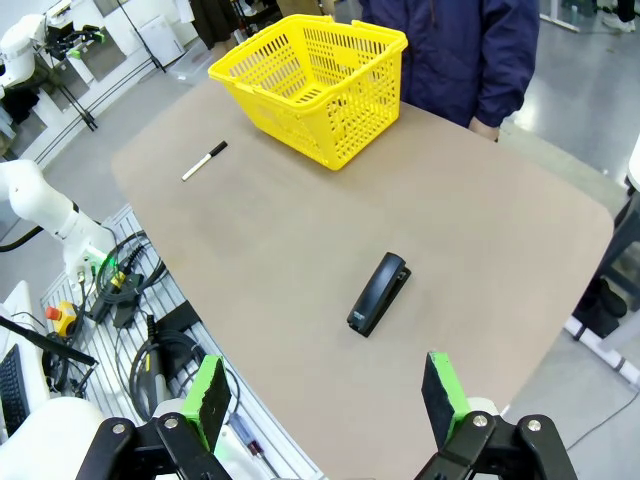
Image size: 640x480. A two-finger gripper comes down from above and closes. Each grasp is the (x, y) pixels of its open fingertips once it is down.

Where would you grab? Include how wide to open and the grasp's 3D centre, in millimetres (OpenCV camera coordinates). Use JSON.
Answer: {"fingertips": [[365, 275], [398, 310]], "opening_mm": 73, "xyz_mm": [86, 62, 504]}

